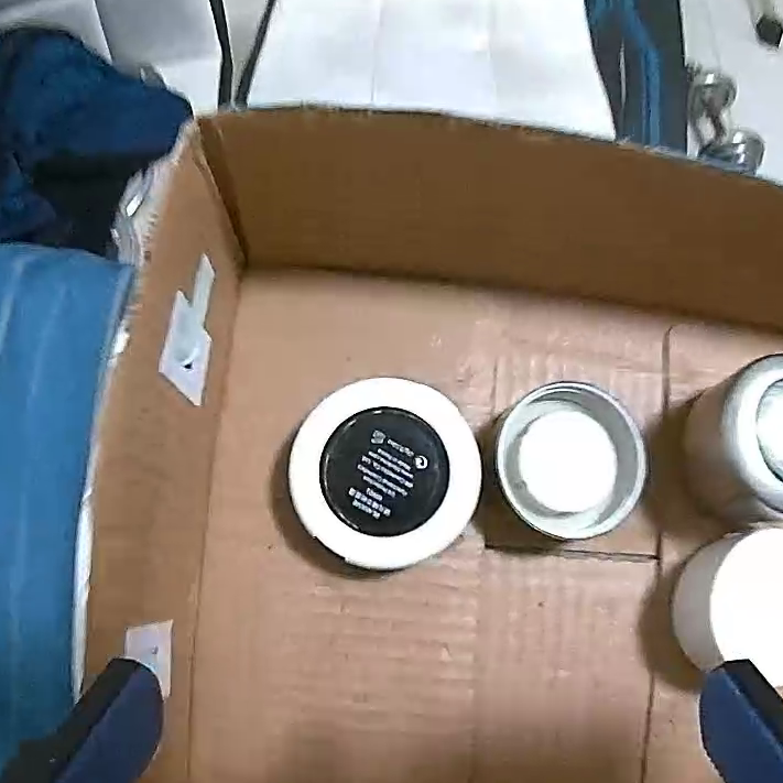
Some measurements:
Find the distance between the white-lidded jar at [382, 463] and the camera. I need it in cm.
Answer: 24.9
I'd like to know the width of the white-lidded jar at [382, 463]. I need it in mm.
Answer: 72
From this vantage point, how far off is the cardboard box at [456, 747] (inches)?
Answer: 10.3
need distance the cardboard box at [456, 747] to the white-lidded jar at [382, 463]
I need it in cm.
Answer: 12.1
